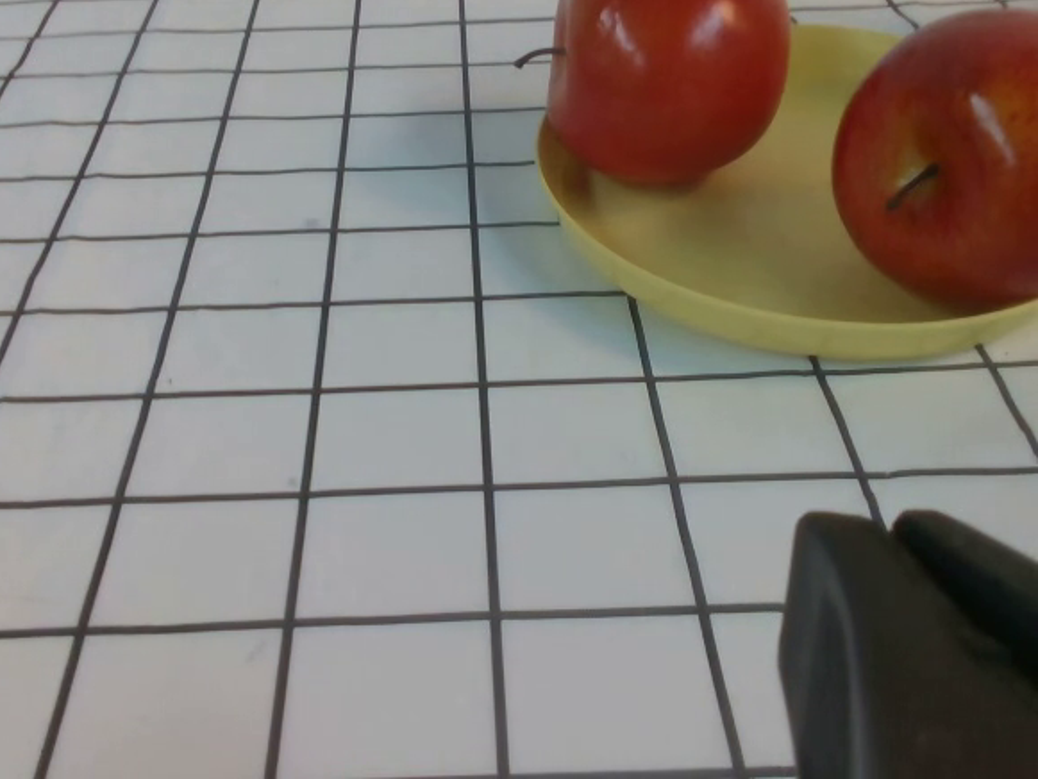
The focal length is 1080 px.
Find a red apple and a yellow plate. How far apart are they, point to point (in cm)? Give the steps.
Red apple: pixel (937, 140), depth ≈ 28.7 cm
Yellow plate: pixel (749, 259), depth ≈ 35.0 cm
Gap in the image plane ≈ 4.1 cm
Depth gap = 35.0 − 28.7 = 6.3 cm
Total distance = √(gap in the image plane² + depth gap²) = √(4.1² + 6.3²) = 7.5 cm
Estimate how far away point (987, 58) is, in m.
0.278
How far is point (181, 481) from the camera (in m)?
0.287
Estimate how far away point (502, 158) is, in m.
0.404
